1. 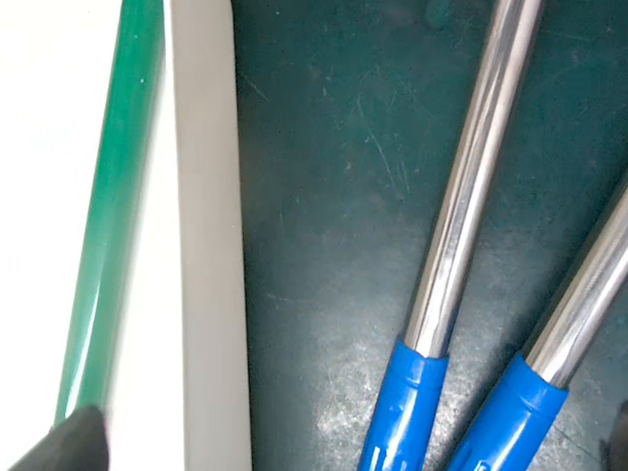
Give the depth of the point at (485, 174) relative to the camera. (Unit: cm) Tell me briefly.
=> It's about 23 centimetres away.
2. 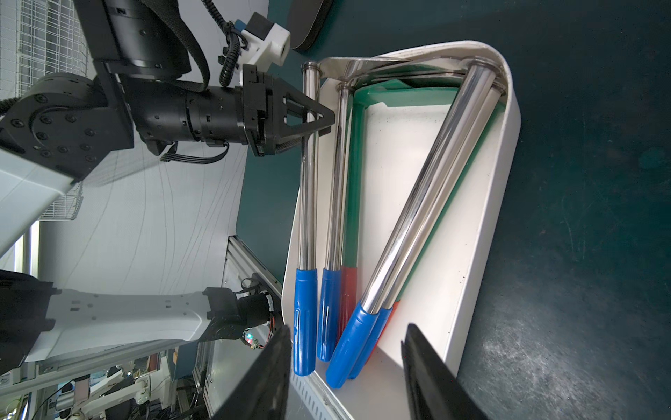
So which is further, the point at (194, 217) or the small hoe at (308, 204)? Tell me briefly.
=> The point at (194, 217), by depth.
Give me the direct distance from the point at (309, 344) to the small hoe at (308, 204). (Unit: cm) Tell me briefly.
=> Looks like 16 centimetres.
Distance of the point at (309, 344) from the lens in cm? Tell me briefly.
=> Maybe 29 centimetres.
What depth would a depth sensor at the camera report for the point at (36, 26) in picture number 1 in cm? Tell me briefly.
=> It's about 30 centimetres away.
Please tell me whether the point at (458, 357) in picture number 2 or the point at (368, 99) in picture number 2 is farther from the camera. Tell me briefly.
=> The point at (368, 99) in picture number 2 is the more distant one.
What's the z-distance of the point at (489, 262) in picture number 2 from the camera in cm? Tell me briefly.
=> 24 centimetres.
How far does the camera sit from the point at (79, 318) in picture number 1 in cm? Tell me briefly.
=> It's about 29 centimetres away.
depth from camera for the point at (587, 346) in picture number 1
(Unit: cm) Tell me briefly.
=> Depth: 24 centimetres.
